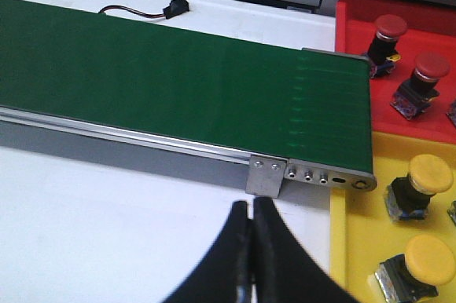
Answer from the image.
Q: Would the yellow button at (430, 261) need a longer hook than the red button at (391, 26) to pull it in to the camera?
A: no
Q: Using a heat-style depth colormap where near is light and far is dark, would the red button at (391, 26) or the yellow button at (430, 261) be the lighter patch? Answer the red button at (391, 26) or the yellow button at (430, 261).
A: the yellow button
